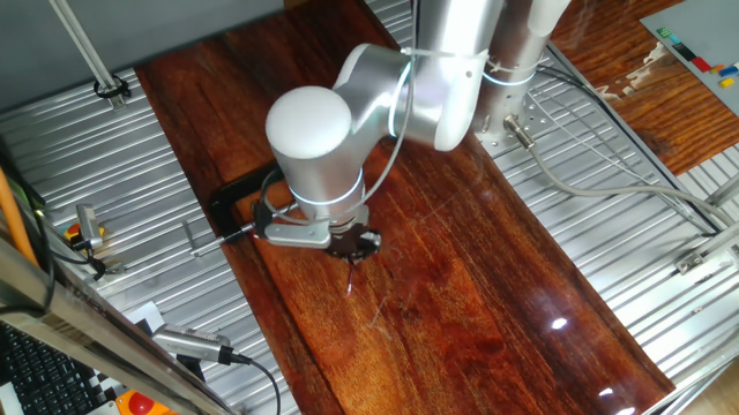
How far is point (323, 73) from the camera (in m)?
0.568
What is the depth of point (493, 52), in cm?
102.7
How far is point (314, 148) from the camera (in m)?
0.559
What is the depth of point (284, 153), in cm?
57.5
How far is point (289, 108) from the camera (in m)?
0.546
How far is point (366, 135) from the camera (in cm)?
62.1
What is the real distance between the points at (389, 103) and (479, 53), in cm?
11.5
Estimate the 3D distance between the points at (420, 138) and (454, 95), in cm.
6.9
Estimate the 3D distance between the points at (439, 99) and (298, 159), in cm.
17.5
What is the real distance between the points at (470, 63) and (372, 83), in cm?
11.3
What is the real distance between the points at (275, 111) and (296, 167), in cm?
7.3
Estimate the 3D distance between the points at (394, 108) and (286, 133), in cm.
14.8
